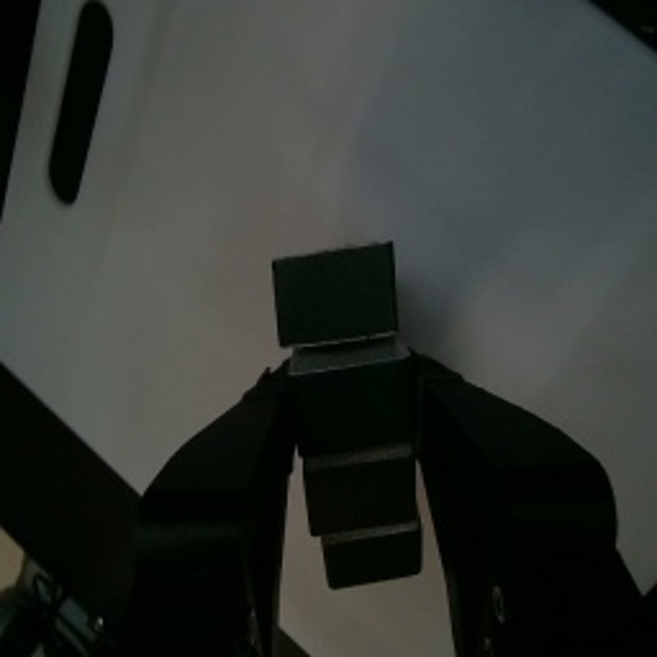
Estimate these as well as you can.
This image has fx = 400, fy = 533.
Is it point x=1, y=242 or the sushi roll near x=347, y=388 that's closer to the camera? Between point x=1, y=242 and the sushi roll near x=347, y=388, the one that comes first in depth is the sushi roll near x=347, y=388.
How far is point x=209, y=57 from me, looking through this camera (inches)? In camera coordinates, point x=209, y=57 has a depth of 7.2in.
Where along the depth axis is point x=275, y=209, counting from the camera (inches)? Point x=275, y=209 sits 7.3in from the camera.
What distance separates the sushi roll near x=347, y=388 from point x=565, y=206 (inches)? The vector from the sushi roll near x=347, y=388 to point x=565, y=206 has a length of 4.3in.
